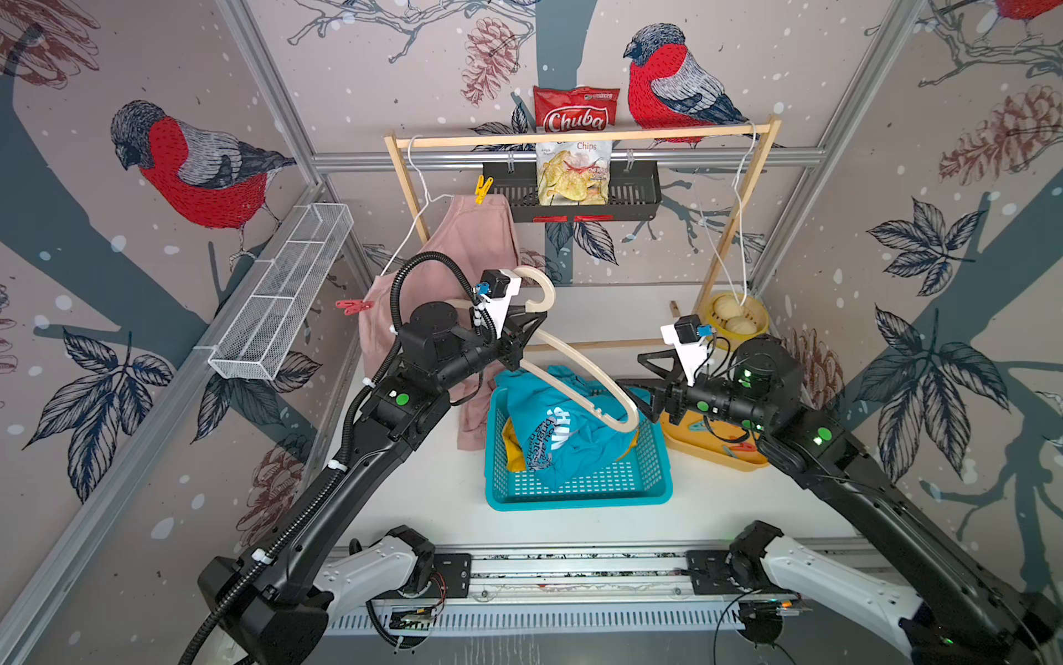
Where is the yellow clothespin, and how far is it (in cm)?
(483, 187), 78.3 cm
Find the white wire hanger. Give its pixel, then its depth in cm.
(754, 130), 62.3 cm
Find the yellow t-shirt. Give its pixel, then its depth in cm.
(514, 442), 85.4 cm
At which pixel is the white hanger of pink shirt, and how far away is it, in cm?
(430, 198), 68.3 cm
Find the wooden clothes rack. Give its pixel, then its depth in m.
(396, 143), 0.612 m
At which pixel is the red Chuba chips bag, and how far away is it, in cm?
(569, 174), 87.1 cm
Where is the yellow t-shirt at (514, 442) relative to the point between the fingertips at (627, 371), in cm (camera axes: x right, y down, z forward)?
-19.6, 17.8, 21.5
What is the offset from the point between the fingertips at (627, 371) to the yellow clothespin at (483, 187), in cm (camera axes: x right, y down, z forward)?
-25.1, -34.0, 14.4
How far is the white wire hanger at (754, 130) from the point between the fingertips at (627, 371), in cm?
42.2
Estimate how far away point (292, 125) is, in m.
0.864
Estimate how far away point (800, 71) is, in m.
0.841
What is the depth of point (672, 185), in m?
1.055
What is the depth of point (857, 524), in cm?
45.1
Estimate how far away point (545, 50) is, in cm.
81.6
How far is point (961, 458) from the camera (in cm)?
67.0
